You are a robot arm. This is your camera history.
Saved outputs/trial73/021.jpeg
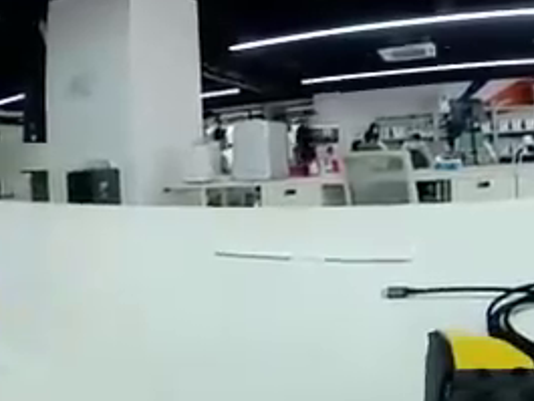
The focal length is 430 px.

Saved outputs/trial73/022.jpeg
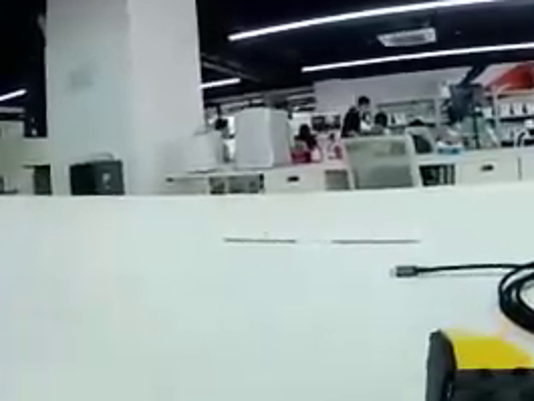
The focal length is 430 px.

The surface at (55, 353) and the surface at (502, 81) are 21 ft apart.
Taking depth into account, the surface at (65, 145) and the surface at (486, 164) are 11 ft apart.
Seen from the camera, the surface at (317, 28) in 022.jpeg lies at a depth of 16 ft.
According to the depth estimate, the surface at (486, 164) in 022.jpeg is 7 ft from the camera.
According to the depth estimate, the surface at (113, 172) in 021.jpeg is 10 ft from the camera.
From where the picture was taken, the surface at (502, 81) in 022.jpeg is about 17 ft away.
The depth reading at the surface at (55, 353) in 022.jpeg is 1 ft.
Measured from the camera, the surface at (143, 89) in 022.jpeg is 11 ft away.
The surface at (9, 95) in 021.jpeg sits 16 ft from the camera.
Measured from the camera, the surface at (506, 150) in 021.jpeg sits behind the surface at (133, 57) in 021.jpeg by 8 ft.
